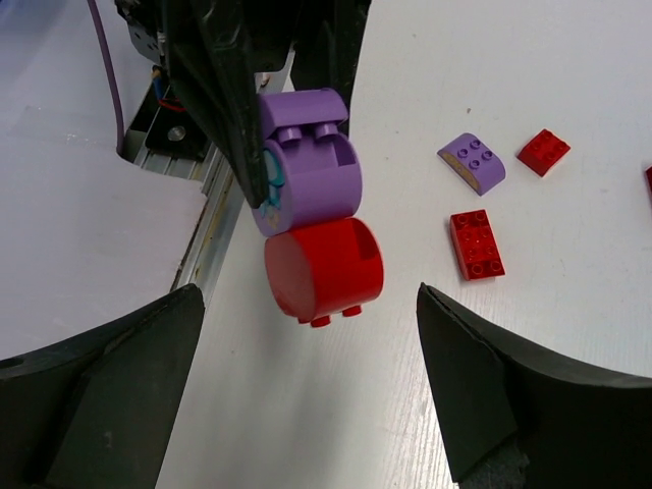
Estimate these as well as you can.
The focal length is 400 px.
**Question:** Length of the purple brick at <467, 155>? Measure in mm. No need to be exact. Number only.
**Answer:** 60

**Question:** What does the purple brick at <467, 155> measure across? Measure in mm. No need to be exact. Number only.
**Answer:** 36

